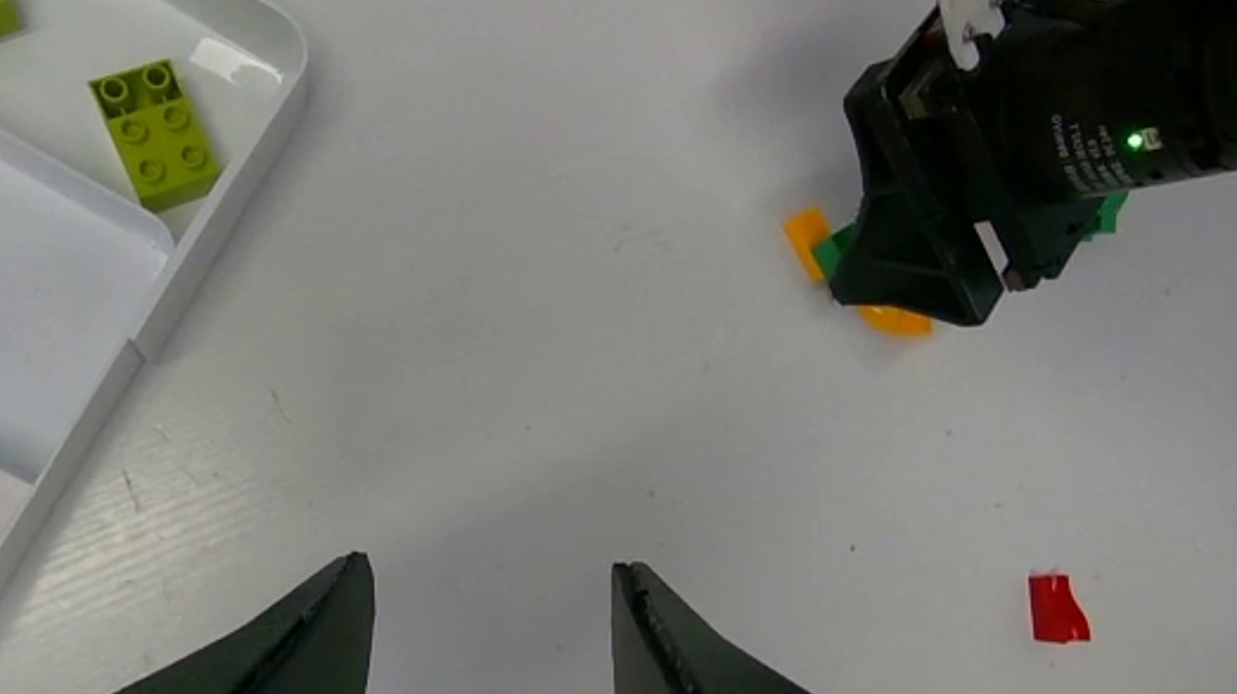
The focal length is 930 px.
- Does a leftward nudge carry the lime brick @ (157, 133) away from the centre or toward the centre of the image?
- Away from the centre
- If the lime brick @ (157, 133) were dragged vertically to the bottom of the photo, would the bottom-left quarter contain it?
- Yes
